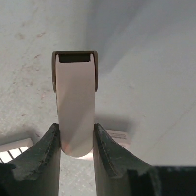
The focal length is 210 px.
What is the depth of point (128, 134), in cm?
21.7
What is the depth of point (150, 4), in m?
0.157
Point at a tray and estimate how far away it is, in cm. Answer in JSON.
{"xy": [7, 150], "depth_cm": 21.6}
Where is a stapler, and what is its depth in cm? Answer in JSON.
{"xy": [75, 97], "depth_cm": 12.5}
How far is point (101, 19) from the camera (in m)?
0.163
